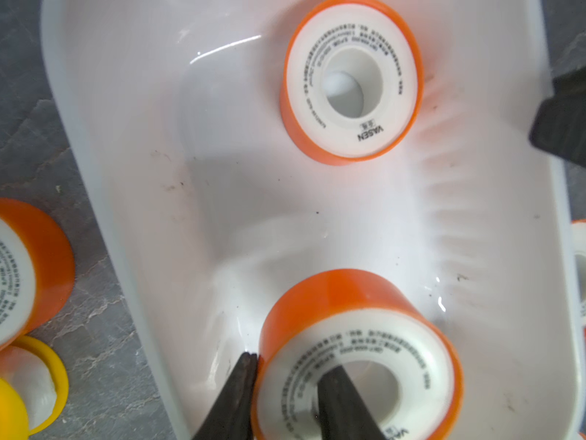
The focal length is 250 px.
Operator: Which one is more distant from the lens: the spot at pixel (x=339, y=343) or the spot at pixel (x=208, y=141)?
Robot: spot at pixel (x=208, y=141)
Operator: How far off is the spot at pixel (x=339, y=343) from the spot at pixel (x=248, y=96)? Use inches. Roughly is fine.
Robot: 5
Operator: Work out which of the spot at pixel (x=303, y=419) and the spot at pixel (x=141, y=354) is closer to the camera.
Robot: spot at pixel (x=303, y=419)
Operator: Using depth, how far is the spot at pixel (x=525, y=34) from the spot at pixel (x=519, y=235)? Use inches. Roughly is fine.
Robot: 3
Operator: Q: distance between the spot at pixel (x=303, y=419) and the spot at pixel (x=208, y=141)? Use inches. Roughly is fine.
Robot: 5
